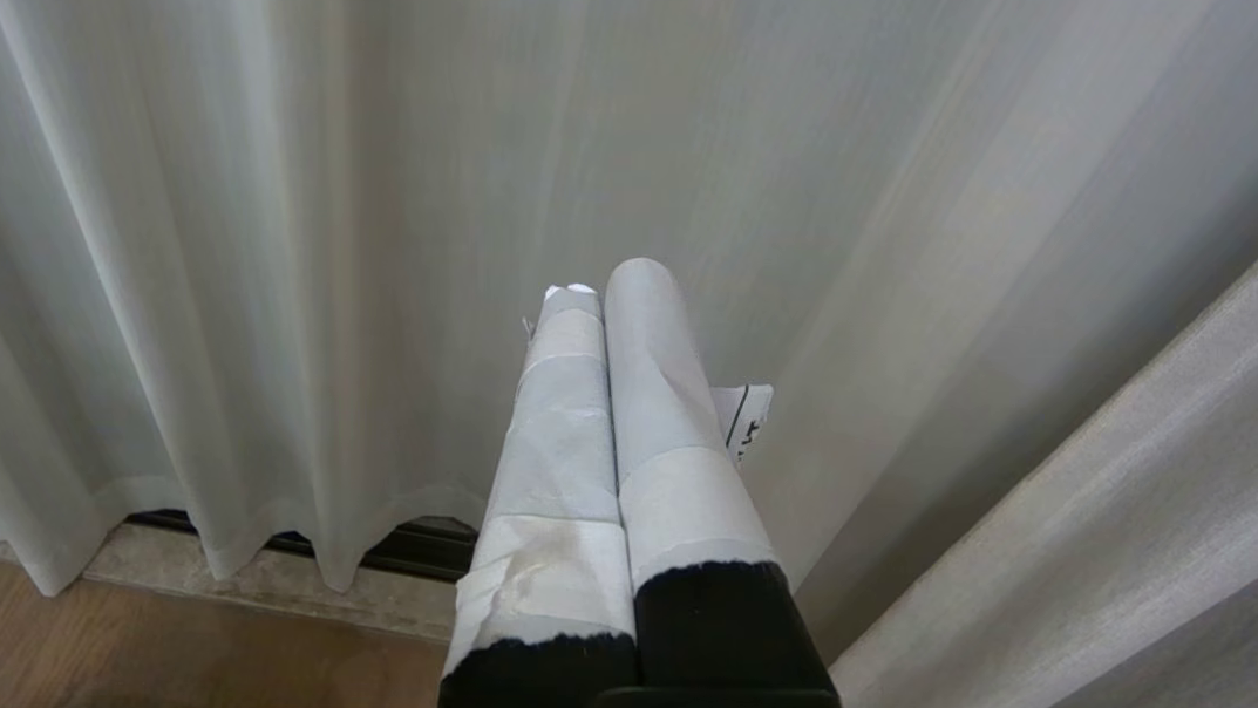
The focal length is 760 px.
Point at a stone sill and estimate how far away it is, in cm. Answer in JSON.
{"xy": [280, 583], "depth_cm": 98.1}
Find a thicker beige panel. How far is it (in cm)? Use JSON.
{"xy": [1136, 537], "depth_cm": 48.4}
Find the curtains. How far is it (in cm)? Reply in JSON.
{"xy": [257, 220], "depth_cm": 57.6}
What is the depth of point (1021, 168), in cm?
45.4
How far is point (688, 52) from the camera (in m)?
0.506
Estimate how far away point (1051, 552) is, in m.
0.518
